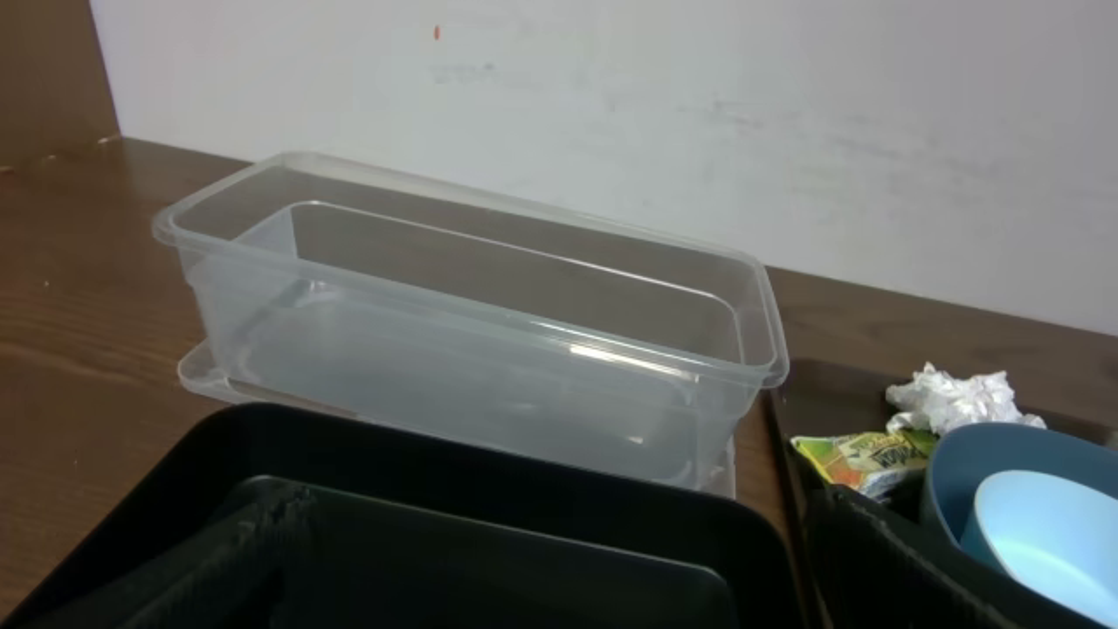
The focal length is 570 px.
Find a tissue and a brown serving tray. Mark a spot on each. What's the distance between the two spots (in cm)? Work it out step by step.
Tissue: pixel (945, 402), depth ≈ 39.3 cm
Brown serving tray: pixel (828, 402), depth ≈ 41.3 cm
Gap across the image ≈ 7.3 cm
Depth gap = 41.3 - 39.3 = 2.0 cm
Total distance = √(gap across the image² + depth gap²) = √(7.3² + 2.0²) = 7.6 cm
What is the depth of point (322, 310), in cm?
27.7
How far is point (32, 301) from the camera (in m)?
0.366
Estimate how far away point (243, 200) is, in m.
0.331
